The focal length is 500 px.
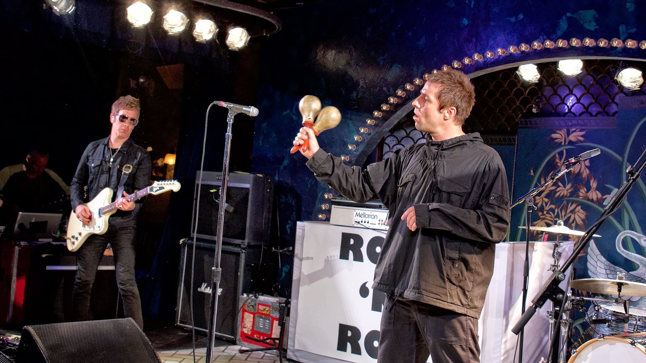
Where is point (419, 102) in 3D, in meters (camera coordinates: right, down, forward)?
(0.41, -0.34, 2.15)

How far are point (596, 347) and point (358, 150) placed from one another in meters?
2.44

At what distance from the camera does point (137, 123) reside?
4.73 m

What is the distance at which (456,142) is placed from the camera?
6.88ft

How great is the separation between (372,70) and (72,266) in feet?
10.4

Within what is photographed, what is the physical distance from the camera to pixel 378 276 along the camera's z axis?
6.80 feet

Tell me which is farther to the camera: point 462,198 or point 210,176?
point 210,176

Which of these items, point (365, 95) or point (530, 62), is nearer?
point (530, 62)

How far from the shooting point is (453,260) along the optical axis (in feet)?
6.41

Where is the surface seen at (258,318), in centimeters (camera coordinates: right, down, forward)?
(-56, 119, 438)

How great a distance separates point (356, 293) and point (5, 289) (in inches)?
110

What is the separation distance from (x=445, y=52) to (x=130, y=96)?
9.45ft

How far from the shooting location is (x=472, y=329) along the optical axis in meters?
1.93

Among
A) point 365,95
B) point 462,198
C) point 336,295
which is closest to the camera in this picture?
point 462,198

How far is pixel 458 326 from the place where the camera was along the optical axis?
6.22 feet

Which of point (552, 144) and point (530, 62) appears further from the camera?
point (552, 144)

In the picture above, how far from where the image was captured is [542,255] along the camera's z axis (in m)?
3.92

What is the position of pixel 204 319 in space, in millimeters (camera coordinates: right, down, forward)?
(-1089, 1266, 4637)

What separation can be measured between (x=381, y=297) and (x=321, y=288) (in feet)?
1.63

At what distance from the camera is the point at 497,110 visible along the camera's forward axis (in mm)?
6148

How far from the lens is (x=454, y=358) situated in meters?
1.86

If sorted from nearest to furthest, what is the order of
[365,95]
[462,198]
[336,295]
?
[462,198] → [336,295] → [365,95]

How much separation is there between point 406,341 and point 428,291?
248 millimetres
